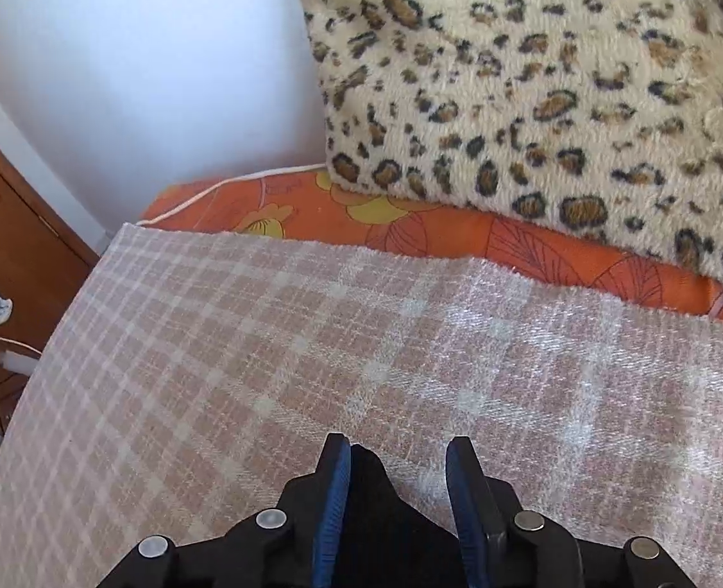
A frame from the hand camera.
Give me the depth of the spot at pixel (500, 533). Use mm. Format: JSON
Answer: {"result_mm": 65}
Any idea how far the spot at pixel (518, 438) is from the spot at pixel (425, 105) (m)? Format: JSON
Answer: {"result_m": 0.183}
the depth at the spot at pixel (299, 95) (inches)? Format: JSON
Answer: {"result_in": 14.9}
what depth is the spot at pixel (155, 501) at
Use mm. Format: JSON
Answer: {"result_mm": 183}
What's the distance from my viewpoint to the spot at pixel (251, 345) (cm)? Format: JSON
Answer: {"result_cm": 22.5}
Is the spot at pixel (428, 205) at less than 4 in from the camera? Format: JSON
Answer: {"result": false}
